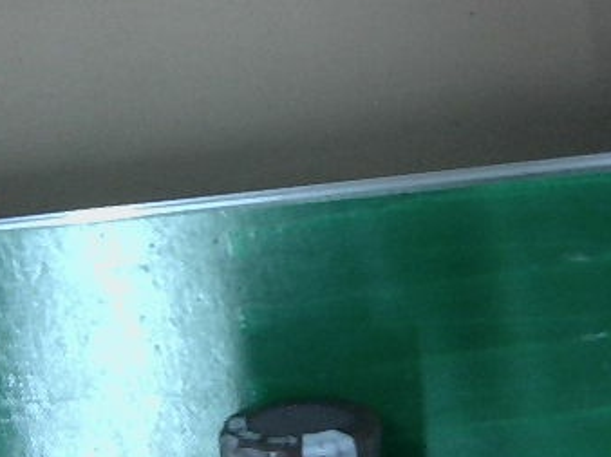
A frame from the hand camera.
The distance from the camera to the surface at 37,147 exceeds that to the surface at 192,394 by 0.068 meters.
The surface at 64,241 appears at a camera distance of 0.175 meters.
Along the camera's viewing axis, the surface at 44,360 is 0.179 meters out.
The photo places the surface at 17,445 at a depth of 0.182 meters.
